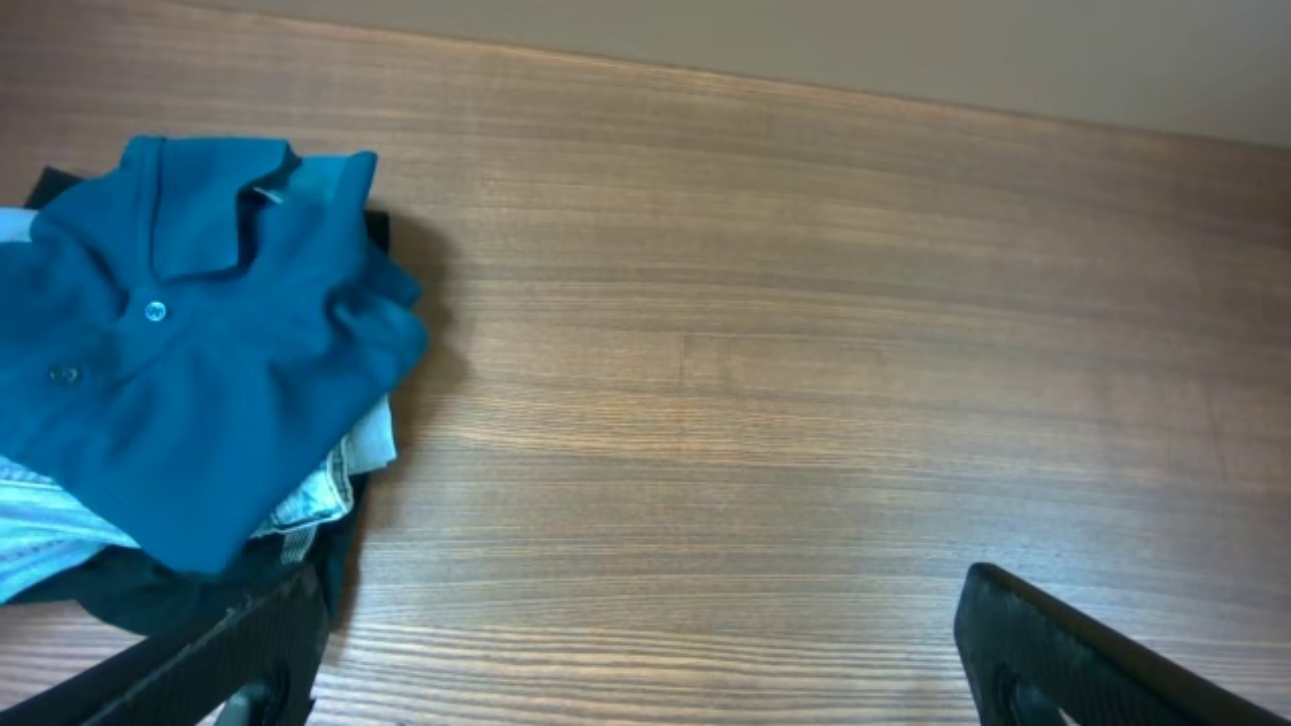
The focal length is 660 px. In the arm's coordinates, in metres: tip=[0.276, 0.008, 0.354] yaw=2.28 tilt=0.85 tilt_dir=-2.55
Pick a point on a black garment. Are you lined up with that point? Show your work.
Black garment: at (146, 597)
Going straight down, the gripper lands at: (567, 621)
Offset right in the image ≈ -0.249 m
Offset up in the image ≈ 0.008 m
Image right, in the arm's axes = (cos(yaw), sin(yaw)) = (cos(2.28), sin(2.28)) = (-0.651, 0.759)
Image up, in the arm's axes = (-sin(yaw), cos(yaw)) = (-0.759, -0.651)
Move = offset right × image right + offset up × image up = -0.249 × (-0.651, 0.759) + 0.008 × (-0.759, -0.651) = (0.156, -0.194) m
Goal = tip + move = (0.276, 0.008) + (0.156, -0.194) = (0.432, -0.186) m
Length of the move = √(0.156² + (-0.194)²) = 0.249 m
Lined up (within 0.02 m)? 0.249 ≥ 0.02, so no
